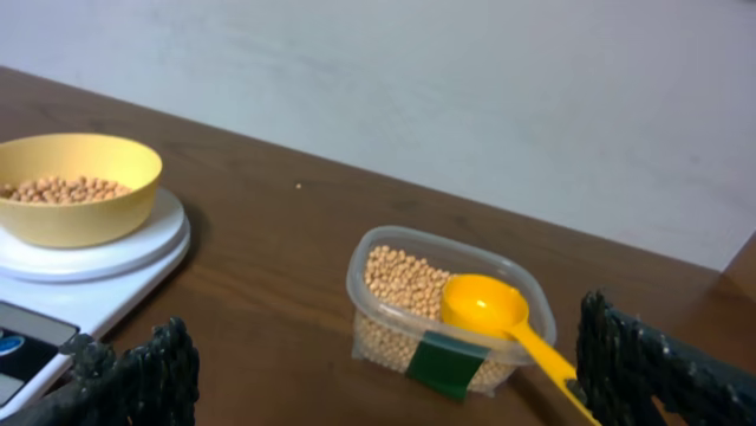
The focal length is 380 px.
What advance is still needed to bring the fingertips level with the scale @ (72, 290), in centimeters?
14.5cm more.

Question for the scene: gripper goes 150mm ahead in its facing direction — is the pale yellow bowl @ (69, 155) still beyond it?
yes

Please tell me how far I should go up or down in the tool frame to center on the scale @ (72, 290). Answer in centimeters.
In the tool frame, the vertical correction needed to align with the scale @ (72, 290) is 9.0cm down.

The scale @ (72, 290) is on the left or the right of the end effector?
It's left for the scale @ (72, 290).

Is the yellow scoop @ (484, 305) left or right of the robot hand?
Right!

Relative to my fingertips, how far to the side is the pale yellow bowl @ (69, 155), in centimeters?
Close to 26.4cm left.

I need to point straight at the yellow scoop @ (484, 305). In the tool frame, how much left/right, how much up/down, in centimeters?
It's 8.6cm right and 12.2cm down in the gripper's frame.

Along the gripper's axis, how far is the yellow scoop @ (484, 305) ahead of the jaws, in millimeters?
Something like 172mm.

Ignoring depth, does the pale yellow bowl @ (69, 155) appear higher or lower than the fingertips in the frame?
The pale yellow bowl @ (69, 155) is higher in the frame.

